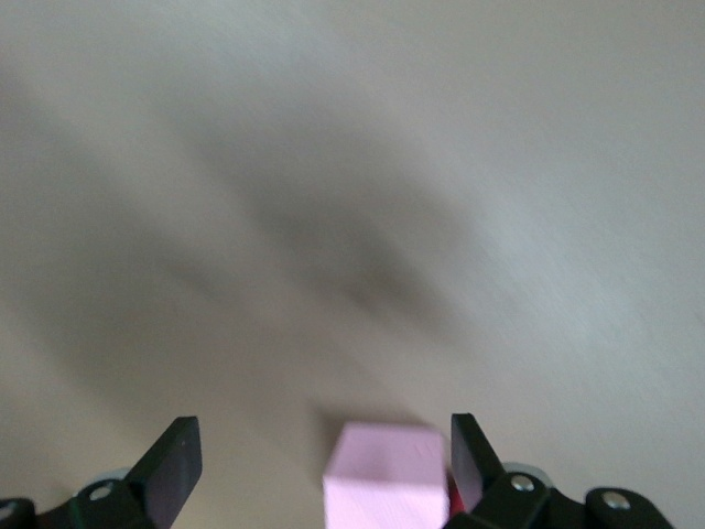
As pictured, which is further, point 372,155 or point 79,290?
point 79,290

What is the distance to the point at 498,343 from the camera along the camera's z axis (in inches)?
9.76

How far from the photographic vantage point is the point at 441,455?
0.756ft

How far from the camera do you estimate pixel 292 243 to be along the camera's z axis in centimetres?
26.5

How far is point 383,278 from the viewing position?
25.7 centimetres

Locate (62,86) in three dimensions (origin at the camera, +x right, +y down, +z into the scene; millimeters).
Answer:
(-197, -121, 284)

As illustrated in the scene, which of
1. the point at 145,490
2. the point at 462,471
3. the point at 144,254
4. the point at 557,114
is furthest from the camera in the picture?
the point at 144,254

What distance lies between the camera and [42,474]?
32.1 cm

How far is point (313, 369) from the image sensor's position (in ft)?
0.890

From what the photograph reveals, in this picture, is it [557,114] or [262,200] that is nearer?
[557,114]

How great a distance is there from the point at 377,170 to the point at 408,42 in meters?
0.073

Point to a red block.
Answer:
(452,501)

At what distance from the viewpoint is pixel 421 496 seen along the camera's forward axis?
0.658 feet

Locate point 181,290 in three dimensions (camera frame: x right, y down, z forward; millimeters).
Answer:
(-116, 16, 283)

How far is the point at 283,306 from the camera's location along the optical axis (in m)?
0.271

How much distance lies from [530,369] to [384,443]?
0.309 ft

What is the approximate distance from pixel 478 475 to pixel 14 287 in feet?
1.128

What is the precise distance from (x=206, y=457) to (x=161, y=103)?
23.9 cm
